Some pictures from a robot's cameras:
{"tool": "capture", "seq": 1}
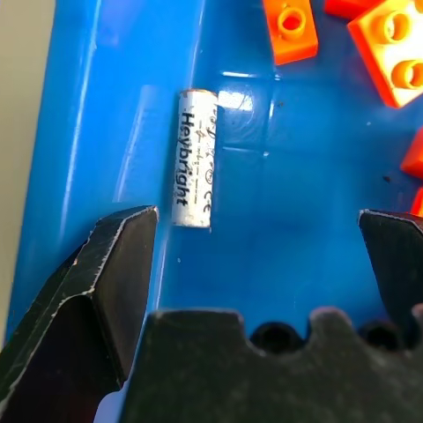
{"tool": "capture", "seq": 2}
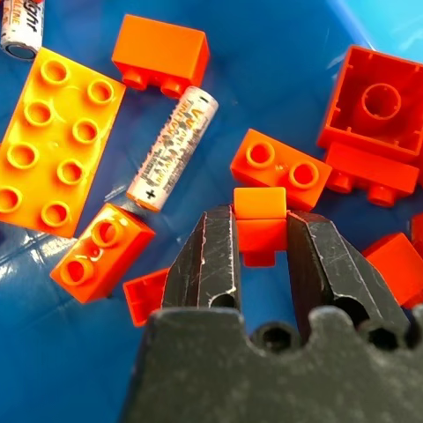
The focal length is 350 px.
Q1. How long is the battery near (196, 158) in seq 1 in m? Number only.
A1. 0.051

